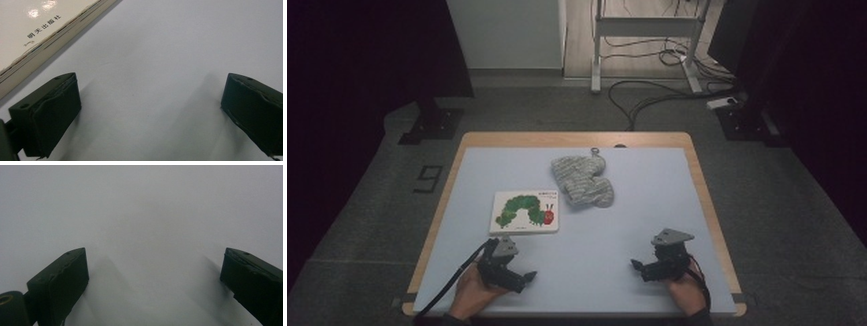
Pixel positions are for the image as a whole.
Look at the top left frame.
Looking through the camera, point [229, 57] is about 113mm away.
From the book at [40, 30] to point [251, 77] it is 156mm.
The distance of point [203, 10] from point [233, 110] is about 95mm.
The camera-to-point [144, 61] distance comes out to 110mm.
